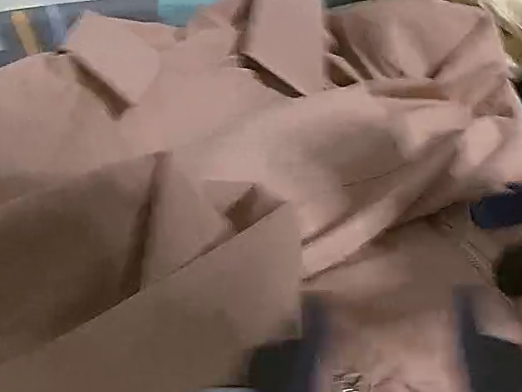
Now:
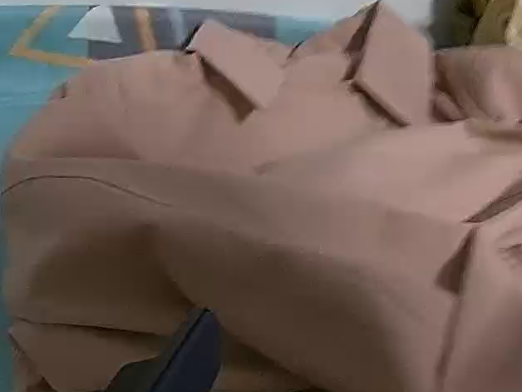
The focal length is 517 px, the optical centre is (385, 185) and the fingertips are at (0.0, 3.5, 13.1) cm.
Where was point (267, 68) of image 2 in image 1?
[143, 57]
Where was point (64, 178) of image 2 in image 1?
out of view
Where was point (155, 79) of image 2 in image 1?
[23, 89]
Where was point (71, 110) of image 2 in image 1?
out of view
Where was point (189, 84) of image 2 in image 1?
[62, 87]
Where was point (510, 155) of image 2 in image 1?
[416, 113]
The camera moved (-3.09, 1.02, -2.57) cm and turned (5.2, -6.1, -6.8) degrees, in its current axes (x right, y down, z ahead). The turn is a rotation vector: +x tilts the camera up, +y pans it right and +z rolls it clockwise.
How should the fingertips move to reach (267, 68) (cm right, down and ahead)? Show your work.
Match in image 1: (143, 57)
Lens distortion: too large to triangulate
Depth by eye ~ 35.3 cm
Right of the camera ~ -8.4 cm
Down from the camera ~ -8.3 cm
From the fingertips = (right, down, depth) - fingertips = (-8.4, -8.3, 35.3) - (0.0, 3.5, 13.1) = (-8.4, -11.8, 22.2) cm
Between the fingers? no
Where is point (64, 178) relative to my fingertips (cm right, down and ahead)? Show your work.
Match in image 1: out of view, so can't triangulate
Depth by eye ~ 19.1 cm
Right of the camera ~ -13.8 cm
Down from the camera ~ -0.3 cm
From the fingertips = (right, down, depth) - fingertips = (-13.8, -0.3, 19.1) - (0.0, 3.5, 13.1) = (-13.8, -3.8, 6.0) cm
Between the fingers? no
